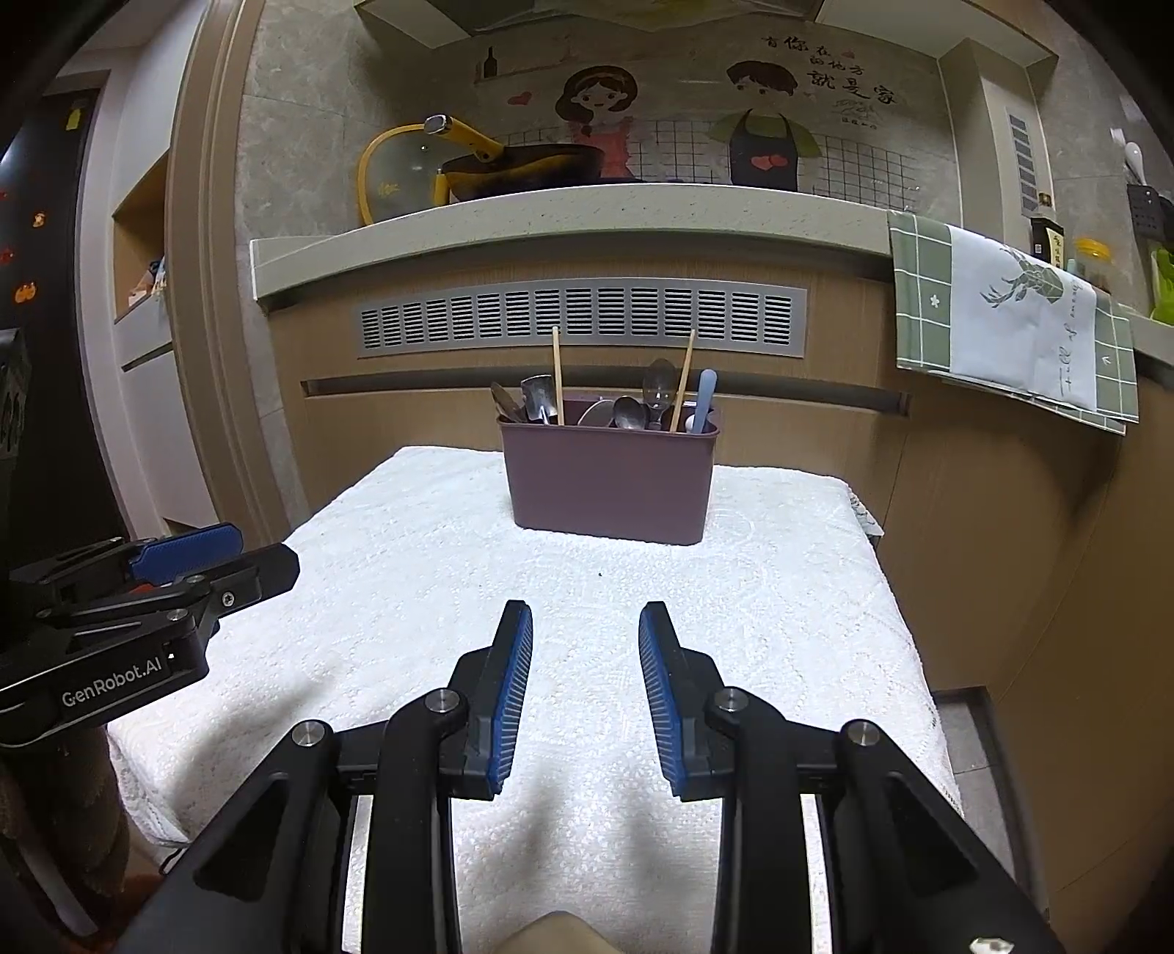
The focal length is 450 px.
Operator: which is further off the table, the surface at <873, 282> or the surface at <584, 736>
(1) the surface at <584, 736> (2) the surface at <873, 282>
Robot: (2)
